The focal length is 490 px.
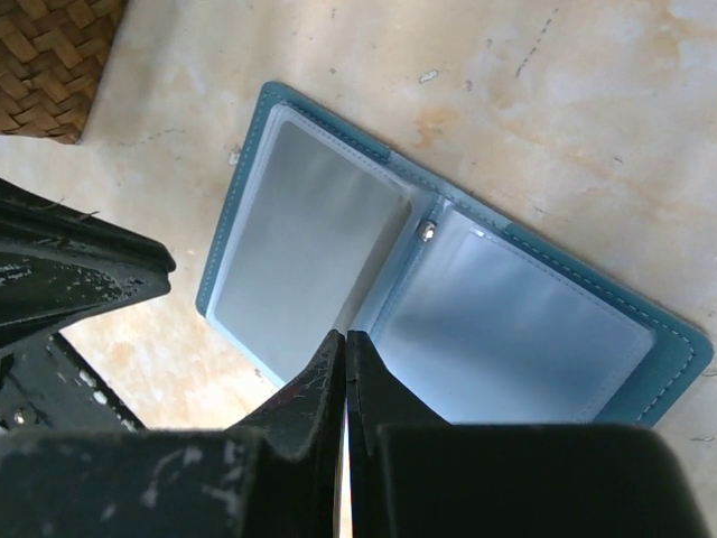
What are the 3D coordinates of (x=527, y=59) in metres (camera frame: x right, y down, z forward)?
(0.045, -0.055, 0.128)

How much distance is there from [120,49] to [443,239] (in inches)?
6.96

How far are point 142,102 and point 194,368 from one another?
0.124 meters

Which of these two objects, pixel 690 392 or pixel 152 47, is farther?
pixel 152 47

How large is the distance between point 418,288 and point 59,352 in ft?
0.856

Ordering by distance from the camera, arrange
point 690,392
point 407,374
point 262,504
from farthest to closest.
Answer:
point 407,374 → point 690,392 → point 262,504

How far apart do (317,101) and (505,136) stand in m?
0.067

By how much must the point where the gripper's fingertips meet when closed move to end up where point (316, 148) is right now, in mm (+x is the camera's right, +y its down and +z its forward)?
(-11, -61, 12)

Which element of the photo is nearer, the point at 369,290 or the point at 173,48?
the point at 369,290

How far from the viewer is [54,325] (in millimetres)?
145

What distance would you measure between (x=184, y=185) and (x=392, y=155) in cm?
10.5

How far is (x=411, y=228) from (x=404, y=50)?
0.053 metres

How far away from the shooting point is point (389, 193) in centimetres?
14.8

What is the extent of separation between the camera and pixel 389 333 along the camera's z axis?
162mm

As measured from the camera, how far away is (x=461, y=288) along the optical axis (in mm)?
145

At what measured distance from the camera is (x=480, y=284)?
0.465 ft

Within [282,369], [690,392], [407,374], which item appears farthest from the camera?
[282,369]

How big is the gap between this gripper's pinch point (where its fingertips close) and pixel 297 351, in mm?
40

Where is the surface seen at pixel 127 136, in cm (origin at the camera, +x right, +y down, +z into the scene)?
(-10.9, -6.2, 22.7)

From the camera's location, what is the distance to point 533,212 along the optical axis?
0.133 metres

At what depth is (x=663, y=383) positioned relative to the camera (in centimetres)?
12.1

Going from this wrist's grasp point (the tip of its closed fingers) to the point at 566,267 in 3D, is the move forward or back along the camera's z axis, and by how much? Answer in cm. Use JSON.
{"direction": "back", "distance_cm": 2.0}

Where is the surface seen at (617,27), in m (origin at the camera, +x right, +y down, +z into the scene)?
(0.062, -0.058, 0.115)

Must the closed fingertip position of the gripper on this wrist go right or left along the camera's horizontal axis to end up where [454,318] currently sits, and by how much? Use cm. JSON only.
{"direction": "right", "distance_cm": 3.2}

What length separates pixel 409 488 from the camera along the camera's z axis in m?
0.032

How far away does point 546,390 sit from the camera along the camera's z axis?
0.135 meters

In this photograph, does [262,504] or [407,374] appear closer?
[262,504]
